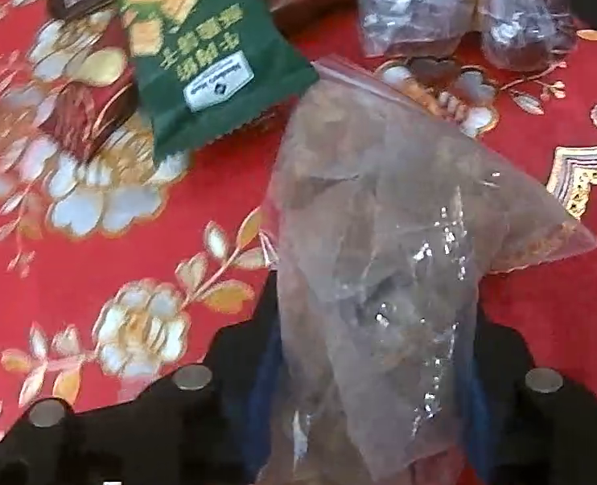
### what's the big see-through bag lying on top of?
a red floral cloth

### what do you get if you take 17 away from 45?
45 minus 17 is 28.

### What's the depth to the spot located at (90, 108)? A rough figure will do.
Its depth is about 6 inches.

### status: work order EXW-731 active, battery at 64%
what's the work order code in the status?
the work order code is EXW-731.

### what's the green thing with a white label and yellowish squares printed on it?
a snack packet

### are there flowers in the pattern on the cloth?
yes, there are

